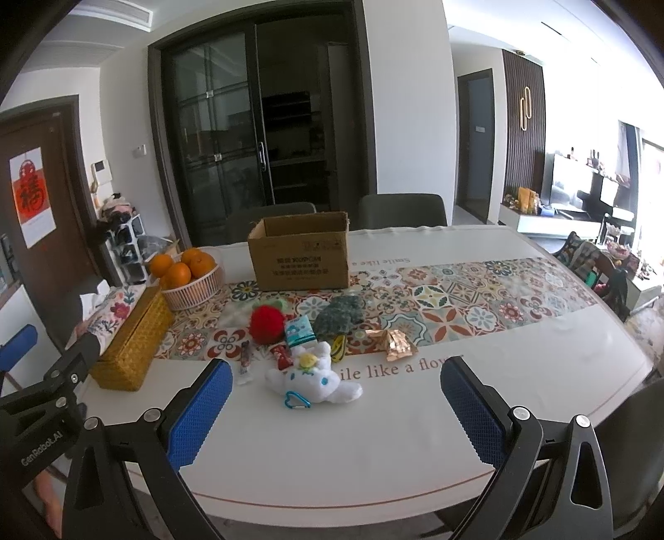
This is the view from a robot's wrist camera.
Prompt: Please determine how far apart the spot at pixel column 228, row 234 and the spot at pixel column 169, row 350 are.
A) 58.2 cm B) 95.2 cm C) 35.5 cm
Response: A

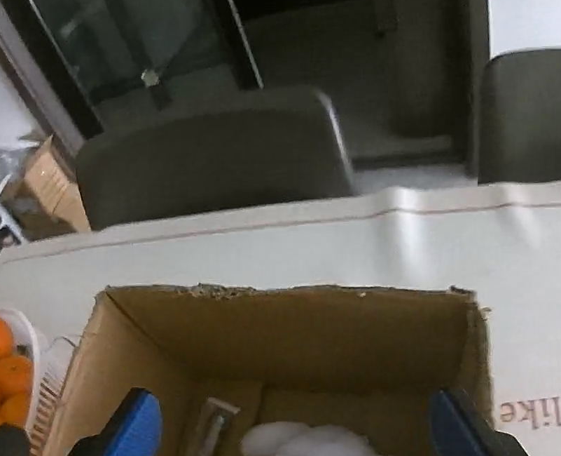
Prompt: Please determine how far apart the spot at pixel column 302, row 43 and the spot at pixel column 172, row 97 are.
A) 133.0 cm B) 35.8 cm C) 69.0 cm
Response: A

